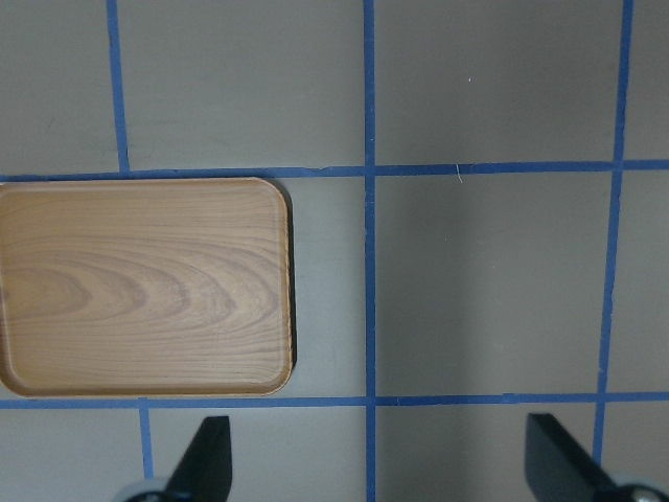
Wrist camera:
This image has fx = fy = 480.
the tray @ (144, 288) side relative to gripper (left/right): left
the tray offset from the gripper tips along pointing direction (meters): 0.338
